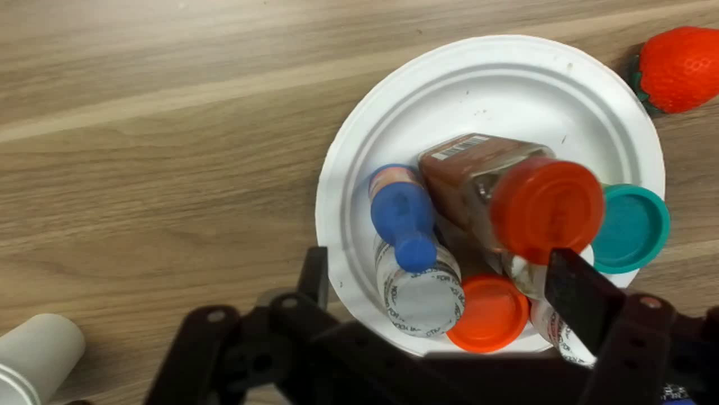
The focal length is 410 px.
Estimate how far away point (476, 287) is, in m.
0.24
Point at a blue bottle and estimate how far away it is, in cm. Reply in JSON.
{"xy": [400, 206], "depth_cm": 20.4}
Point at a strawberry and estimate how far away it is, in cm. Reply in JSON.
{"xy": [675, 77], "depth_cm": 21.6}
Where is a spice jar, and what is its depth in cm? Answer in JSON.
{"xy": [518, 196], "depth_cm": 14.9}
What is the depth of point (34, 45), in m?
0.24
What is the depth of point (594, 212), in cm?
15.2
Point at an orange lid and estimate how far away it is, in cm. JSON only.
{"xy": [547, 197], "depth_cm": 14.7}
